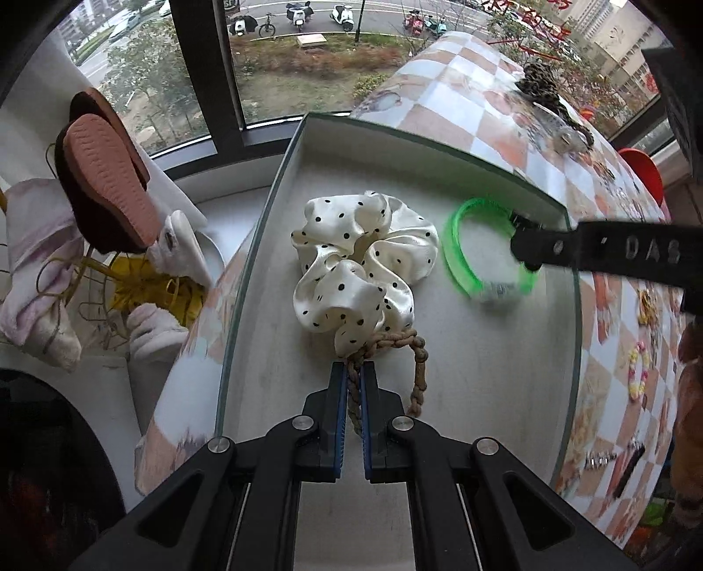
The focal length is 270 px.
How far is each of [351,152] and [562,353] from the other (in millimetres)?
204

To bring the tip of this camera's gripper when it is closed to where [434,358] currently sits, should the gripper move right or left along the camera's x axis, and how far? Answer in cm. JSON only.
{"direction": "right", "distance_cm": 4.7}

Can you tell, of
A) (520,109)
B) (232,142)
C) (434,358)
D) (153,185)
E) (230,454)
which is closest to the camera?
(230,454)

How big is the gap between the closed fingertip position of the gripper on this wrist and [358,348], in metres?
0.01

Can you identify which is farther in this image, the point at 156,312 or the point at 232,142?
the point at 232,142

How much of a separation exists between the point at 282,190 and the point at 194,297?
59.6 centimetres

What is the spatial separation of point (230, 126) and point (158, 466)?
675mm

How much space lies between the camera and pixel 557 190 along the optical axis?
21.3 cm

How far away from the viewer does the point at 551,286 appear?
175 mm

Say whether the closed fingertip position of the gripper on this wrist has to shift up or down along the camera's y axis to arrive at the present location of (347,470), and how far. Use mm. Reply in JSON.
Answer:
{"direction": "down", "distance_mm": 60}

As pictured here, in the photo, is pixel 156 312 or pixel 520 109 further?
pixel 156 312

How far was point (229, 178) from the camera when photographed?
677mm

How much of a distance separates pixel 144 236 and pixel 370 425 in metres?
0.40

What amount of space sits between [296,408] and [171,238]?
1.690 feet

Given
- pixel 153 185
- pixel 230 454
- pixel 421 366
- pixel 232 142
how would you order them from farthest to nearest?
pixel 232 142 > pixel 153 185 > pixel 421 366 > pixel 230 454

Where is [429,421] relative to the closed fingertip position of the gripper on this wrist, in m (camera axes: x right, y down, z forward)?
(0.044, 0.036, 0.012)

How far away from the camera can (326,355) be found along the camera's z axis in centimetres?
14.3

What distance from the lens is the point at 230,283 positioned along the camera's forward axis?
153 mm

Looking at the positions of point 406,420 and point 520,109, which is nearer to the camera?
point 406,420

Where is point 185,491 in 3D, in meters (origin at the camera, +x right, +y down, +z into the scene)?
(-0.043, 0.049, 0.046)

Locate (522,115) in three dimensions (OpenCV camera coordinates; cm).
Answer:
(21.5, -23.5, 23.5)

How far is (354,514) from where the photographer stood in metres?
0.12

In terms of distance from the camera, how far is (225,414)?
4.11 inches

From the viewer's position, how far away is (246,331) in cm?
12.8

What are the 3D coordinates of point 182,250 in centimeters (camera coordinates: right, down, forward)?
(-36.5, -10.6, 48.7)

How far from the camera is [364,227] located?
129 mm

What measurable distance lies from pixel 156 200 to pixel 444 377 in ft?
2.11
